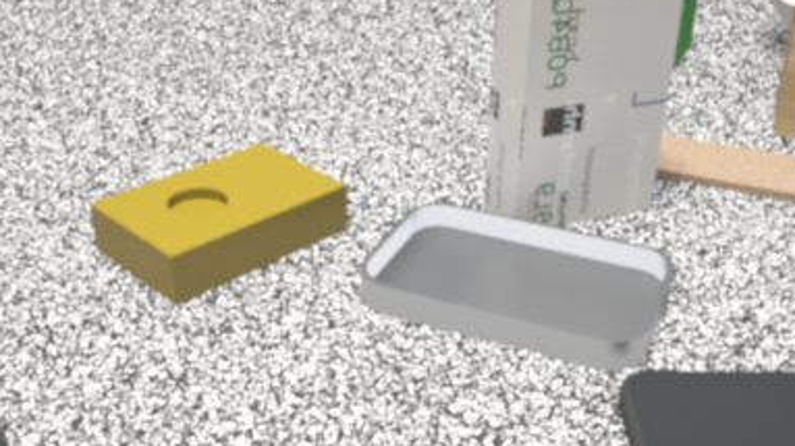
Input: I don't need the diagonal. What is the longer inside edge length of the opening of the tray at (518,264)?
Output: 0.086 metres
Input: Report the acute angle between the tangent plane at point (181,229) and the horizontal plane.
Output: 0°
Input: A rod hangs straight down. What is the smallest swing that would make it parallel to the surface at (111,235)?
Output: 0°
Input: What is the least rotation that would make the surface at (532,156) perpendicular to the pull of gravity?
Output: 90°
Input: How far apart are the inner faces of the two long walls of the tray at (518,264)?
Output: 0.054 metres
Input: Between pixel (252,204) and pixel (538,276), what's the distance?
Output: 0.095 metres
